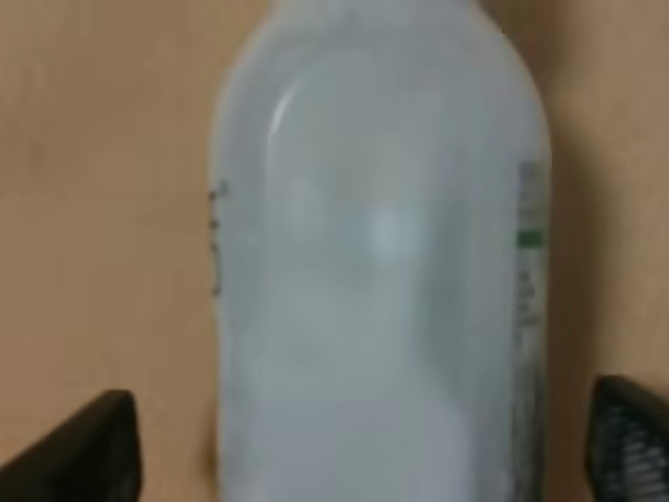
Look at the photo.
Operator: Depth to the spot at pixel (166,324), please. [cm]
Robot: Approximately 14.6 cm.
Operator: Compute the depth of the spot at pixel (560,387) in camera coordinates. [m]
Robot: Approximately 0.142 m.
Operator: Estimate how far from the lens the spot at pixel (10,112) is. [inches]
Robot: Approximately 5.7 in.
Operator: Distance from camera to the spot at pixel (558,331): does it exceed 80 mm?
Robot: Yes.
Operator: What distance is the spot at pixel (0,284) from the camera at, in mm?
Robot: Approximately 147 mm.
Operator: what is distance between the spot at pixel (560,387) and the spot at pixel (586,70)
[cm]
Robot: Approximately 7.0 cm.
